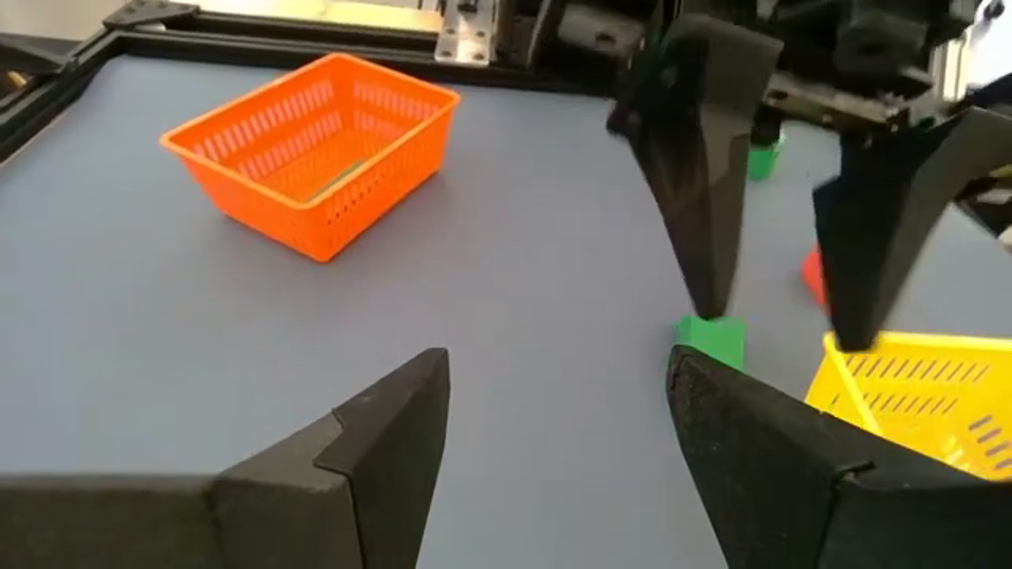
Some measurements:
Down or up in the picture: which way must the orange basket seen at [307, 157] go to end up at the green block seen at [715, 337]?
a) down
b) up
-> a) down
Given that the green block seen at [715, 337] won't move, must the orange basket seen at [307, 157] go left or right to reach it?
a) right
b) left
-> a) right
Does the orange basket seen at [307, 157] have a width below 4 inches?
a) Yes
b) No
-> b) No
